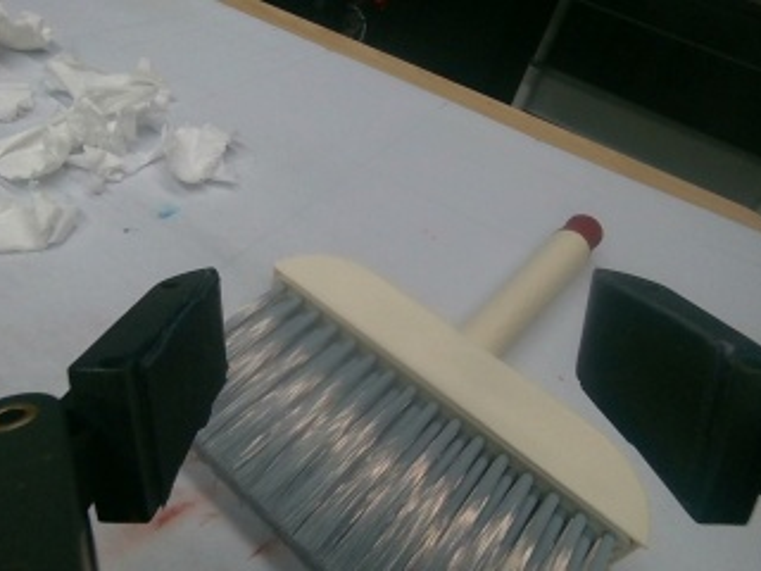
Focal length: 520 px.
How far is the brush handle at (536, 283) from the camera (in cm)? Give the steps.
Real size ≈ 2.2 cm
Edges: (521, 269), (552, 298)
Size in the image = sqrt((552 - 521)^2 + (298 - 269)^2) = 42 px
Depth = focal length * real size / size in the image = 520 * 2.2 / 42 = 27.2 cm
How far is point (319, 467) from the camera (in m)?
0.177
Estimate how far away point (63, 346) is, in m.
0.190
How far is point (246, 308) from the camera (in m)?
0.218
